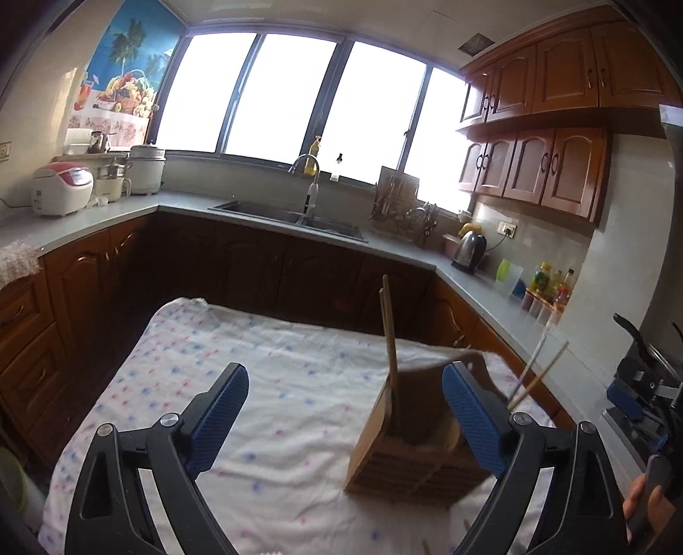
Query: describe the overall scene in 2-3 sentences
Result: A kitchen with dark reddish-brown wooden cabinets and pale counters runs around the room under a row of bright windows. In the foreground, a table with a white, colorfully speckled cloth holds a brown open holder with sticks in it. Black gripper jaws with blue pads reach in from the bottom of the frame.
Query: Need to know the nearer one: the surface at column 353, row 416 or the surface at column 172, row 268. Reply in plain English.
Result: Comparing the surface at column 353, row 416 with the surface at column 172, row 268, the nearer to the camera is the surface at column 353, row 416.
Query: Quick one: how much further out is the surface at column 410, row 224 than the kettle seen at column 470, row 252? Reply in plain English.
Result: With the kettle seen at column 470, row 252 set to zero depth, the surface at column 410, row 224 sits at 0.21 m.
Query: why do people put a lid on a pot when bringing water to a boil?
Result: The lid traps heat and steam, so the water boils faster and uses less energy.
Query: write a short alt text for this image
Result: Wide-angle view of a home kitchen with wooden cabinets and a cloth-covered table, seen past a gripper's blue-padded jaws.
Query: Is the surface at column 298, row 315 nearer the camera than the surface at column 334, row 148, or is it the reverse? Reply in plain English.
Result: Between the surface at column 298, row 315 and the surface at column 334, row 148, the lens is nearest to the surface at column 298, row 315.
